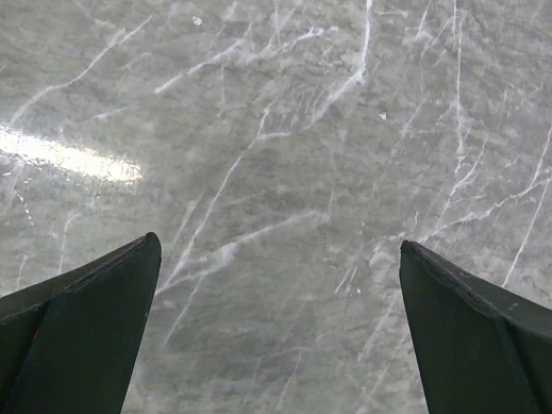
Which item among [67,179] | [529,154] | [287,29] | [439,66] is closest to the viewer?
[67,179]

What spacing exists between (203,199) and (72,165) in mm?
92

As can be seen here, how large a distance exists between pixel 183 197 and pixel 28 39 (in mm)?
147

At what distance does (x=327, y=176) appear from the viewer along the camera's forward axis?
351 mm

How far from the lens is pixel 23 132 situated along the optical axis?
28.0 centimetres

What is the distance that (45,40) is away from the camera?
0.285 metres

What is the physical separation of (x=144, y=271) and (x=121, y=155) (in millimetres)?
184

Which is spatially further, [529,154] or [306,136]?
[529,154]

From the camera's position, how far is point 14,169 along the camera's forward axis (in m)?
0.277

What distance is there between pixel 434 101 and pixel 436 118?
17 mm

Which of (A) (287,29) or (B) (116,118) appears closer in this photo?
(B) (116,118)

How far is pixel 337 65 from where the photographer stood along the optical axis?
14.09 inches

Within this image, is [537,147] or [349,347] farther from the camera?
[537,147]

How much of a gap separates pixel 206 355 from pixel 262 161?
15.4 centimetres

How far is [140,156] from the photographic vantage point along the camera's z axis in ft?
0.994

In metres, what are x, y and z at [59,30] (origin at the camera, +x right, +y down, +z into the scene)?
(-0.149, -0.121, 0.288)

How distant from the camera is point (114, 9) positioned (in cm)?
30.0

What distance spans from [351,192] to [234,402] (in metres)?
0.192

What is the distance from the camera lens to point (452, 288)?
0.321 feet

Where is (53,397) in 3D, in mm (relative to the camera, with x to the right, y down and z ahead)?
(-46, 40, 89)

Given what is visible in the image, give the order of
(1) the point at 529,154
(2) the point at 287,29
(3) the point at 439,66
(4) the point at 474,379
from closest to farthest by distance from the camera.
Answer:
(4) the point at 474,379, (2) the point at 287,29, (3) the point at 439,66, (1) the point at 529,154

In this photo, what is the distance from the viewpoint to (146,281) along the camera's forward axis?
0.139 m

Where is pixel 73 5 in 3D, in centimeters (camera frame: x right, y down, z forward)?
(-14.1, -14.0, 29.1)
